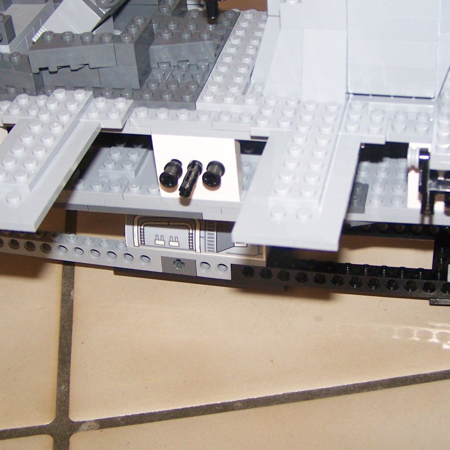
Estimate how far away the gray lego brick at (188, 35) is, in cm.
39.2
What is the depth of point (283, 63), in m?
0.352
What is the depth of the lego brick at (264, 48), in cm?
37.3
